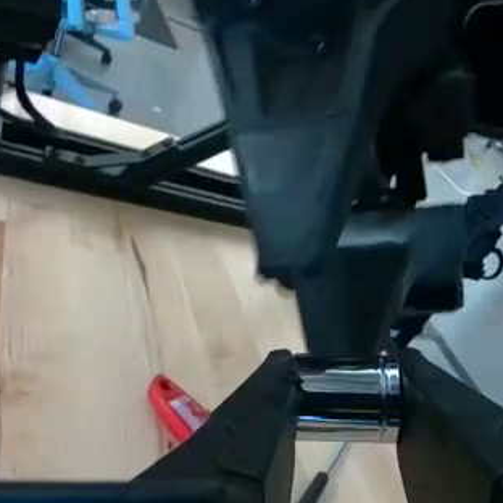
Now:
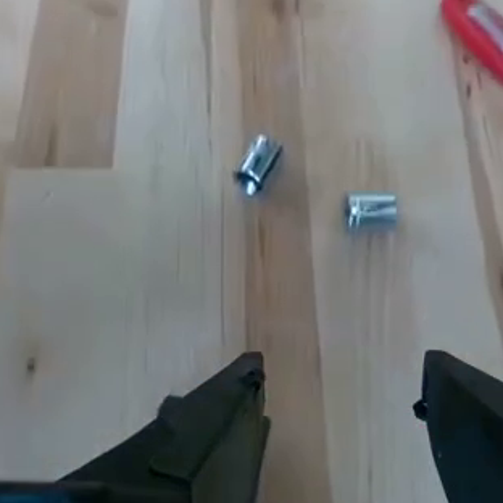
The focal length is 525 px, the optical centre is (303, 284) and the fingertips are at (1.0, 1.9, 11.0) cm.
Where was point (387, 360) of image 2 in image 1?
out of view
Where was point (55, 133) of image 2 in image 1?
out of view
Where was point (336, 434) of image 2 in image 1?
out of view
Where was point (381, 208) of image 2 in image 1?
out of view
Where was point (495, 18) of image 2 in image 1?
[193, 407]
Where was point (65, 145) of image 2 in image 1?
out of view
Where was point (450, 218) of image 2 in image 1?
out of view
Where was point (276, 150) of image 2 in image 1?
out of view
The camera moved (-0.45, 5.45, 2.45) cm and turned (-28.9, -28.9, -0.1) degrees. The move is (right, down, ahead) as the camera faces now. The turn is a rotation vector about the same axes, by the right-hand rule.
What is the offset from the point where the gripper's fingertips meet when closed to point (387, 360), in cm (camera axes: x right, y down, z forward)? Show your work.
Same point in image 1: out of view, so can't triangulate
Estimated depth ≈ 21.2 cm
Right of the camera = (x - centre x) * depth / focal length = (387 - 303) * 21.2 / 525 = 3.4 cm
Down from the camera = (y - centre y) * depth / focal length = (360 - 284) * 21.2 / 525 = 3.1 cm
Offset = (right, down, depth) - fingertips = (3.4, 3.1, 21.2) - (1.0, 1.9, 11.0) = (2.4, 1.2, 10.2) cm
Would the fingertips close on that exact spot? no
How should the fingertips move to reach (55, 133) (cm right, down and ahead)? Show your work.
Same point in image 1: out of view, so can't triangulate
Estimated depth ≈ 23.7 cm
Right of the camera = (x - centre x) * depth / focal length = (55 - 303) * 23.7 / 525 = -11.2 cm
Down from the camera = (y - centre y) * depth / focal length = (133 - 284) * 23.7 / 525 = -6.8 cm
Offset = (right, down, depth) - fingertips = (-11.2, -6.8, 23.7) - (1.0, 1.9, 11.0) = (-12.2, -8.7, 12.7) cm
Would the fingertips close on that exact spot? no
